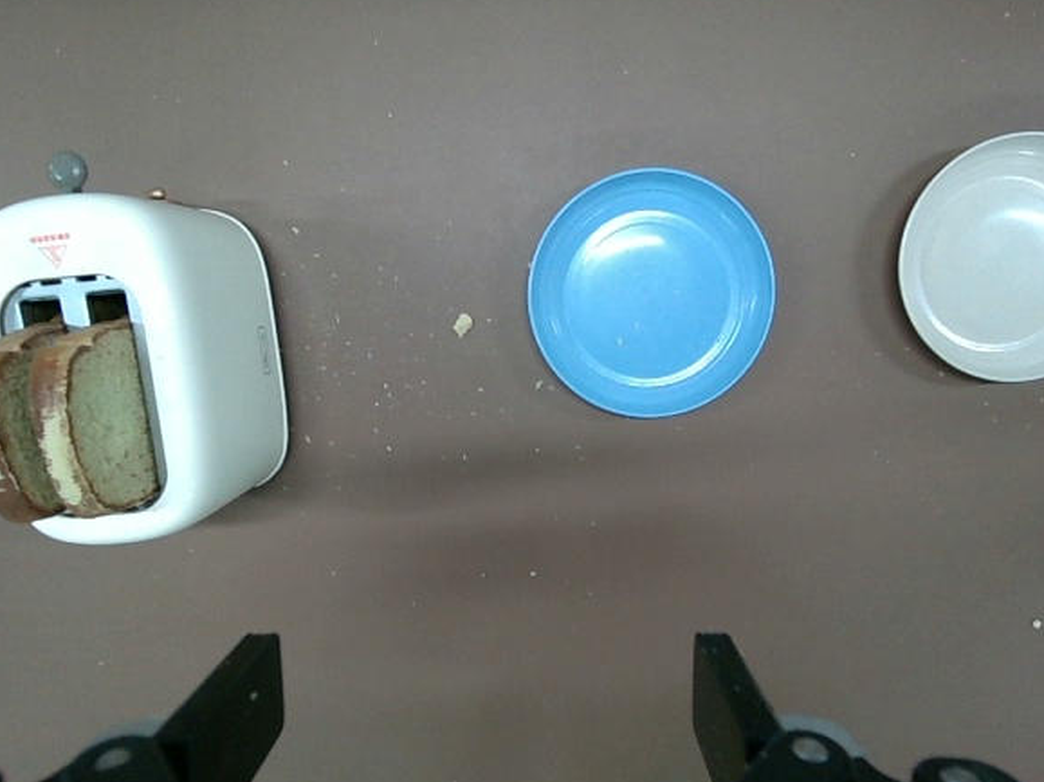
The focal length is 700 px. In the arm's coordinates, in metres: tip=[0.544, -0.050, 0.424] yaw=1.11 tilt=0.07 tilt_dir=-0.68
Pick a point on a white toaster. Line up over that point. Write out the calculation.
White toaster: at (224, 359)
Going straight down, the gripper lands at: (530, 376)
Gap right in the image ~ -0.207 m
Gap up in the image ~ 0.032 m
Image right, in the arm's axes = (cos(yaw), sin(yaw)) = (cos(1.11), sin(1.11)) = (0.445, 0.896)
Image up, in the arm's axes = (-sin(yaw), cos(yaw)) = (-0.896, 0.445)
Move = gap right * image right + gap up * image up = -0.207 * (0.445, 0.896) + 0.032 * (-0.896, 0.445) = (-0.121, -0.171) m
Goal = tip + move = (0.544, -0.050) + (-0.121, -0.171) = (0.423, -0.221) m
Distance to move = sqrt((-0.121)**2 + (-0.171)**2) = 0.209 m
Lined up to begin with (within 0.02 m)? 0.209 >= 0.02, so no
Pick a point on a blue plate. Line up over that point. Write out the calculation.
Blue plate: at (653, 292)
Going straight down, the gripper lands at: (530, 376)
Gap right in the image ~ 0.103 m
Gap up in the image ~ 0.070 m
Image right, in the arm's axes = (cos(yaw), sin(yaw)) = (cos(1.11), sin(1.11)) = (0.445, 0.896)
Image up, in the arm's axes = (-sin(yaw), cos(yaw)) = (-0.896, 0.445)
Move = gap right * image right + gap up * image up = 0.103 * (0.445, 0.896) + 0.070 * (-0.896, 0.445) = (-0.017, 0.123) m
Goal = tip + move = (0.544, -0.050) + (-0.017, 0.123) = (0.527, 0.073) m
Distance to move = sqrt((-0.017)**2 + 0.123**2) = 0.124 m
Lined up to begin with (within 0.02 m)? 0.124 >= 0.02, so no
